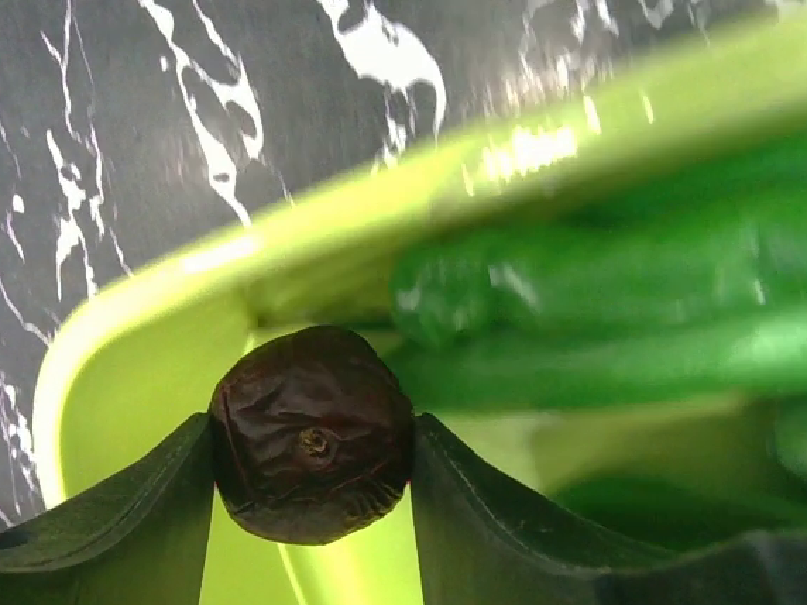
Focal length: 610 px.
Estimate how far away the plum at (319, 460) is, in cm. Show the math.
Physical size ≈ 4.7 cm
Edge pixels: (275, 340), (347, 535)
Size in the image = √((347 - 275)² + (535 - 340)²) = 208 px
Distance = focal length × physical size / size in the image = 610 × 4.7 / 208 = 13.8 cm
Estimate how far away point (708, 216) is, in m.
0.108
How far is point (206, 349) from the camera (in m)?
0.172
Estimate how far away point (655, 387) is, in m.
0.128
